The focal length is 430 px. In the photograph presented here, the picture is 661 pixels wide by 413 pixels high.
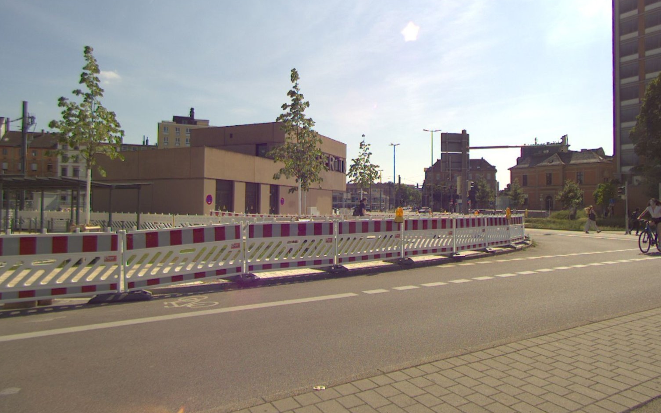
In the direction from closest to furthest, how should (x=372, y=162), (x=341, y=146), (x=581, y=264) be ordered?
(x=581, y=264), (x=372, y=162), (x=341, y=146)

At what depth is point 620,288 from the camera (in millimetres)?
7363

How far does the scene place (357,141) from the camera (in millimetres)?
27319

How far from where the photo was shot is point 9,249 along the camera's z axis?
6115mm

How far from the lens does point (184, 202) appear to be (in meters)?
24.2

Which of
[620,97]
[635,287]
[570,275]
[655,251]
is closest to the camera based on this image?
[635,287]

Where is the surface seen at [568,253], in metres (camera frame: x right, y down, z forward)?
(7.02, 1.32, 12.99)

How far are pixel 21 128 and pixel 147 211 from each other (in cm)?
810

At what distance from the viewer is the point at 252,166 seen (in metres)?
28.4

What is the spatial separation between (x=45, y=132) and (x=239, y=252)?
6.59m

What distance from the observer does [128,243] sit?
6978mm

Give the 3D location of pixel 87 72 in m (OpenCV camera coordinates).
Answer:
(-6.96, -3.68, 12.05)

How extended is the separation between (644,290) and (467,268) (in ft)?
10.8

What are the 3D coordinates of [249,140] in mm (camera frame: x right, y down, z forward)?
(-6362, -4967, 33346)

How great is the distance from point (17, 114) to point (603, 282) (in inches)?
1119

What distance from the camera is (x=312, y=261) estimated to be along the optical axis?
927 centimetres

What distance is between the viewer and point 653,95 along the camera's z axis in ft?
149

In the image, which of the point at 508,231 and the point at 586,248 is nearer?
the point at 586,248

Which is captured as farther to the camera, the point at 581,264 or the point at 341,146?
the point at 341,146

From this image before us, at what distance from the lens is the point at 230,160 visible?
2617 centimetres

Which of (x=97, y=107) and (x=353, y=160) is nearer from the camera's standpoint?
(x=97, y=107)

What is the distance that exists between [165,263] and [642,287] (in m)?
9.79

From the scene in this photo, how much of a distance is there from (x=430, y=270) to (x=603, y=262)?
442 cm
